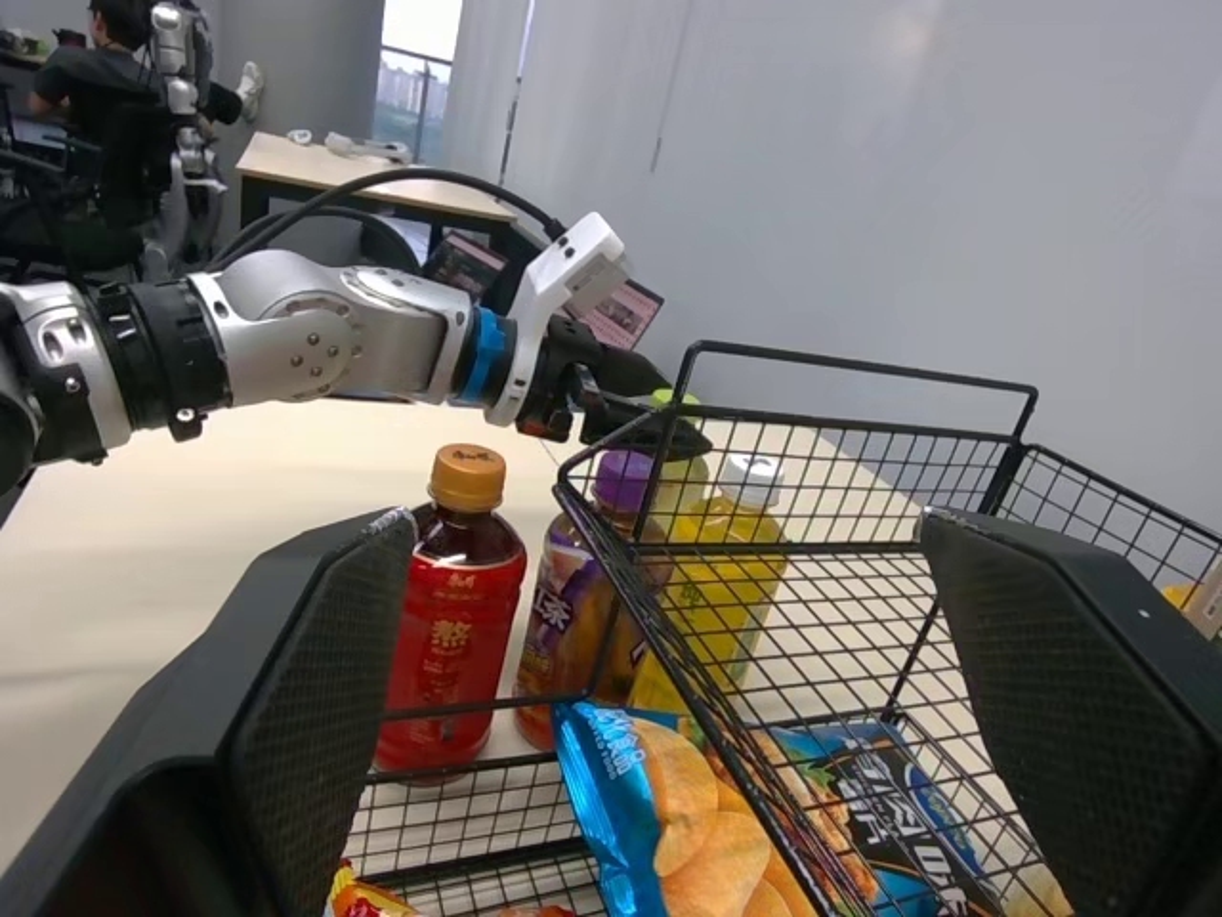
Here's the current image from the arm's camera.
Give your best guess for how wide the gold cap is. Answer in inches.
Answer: 1.1 in
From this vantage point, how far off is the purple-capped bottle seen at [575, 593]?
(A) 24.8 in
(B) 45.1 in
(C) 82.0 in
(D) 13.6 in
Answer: D
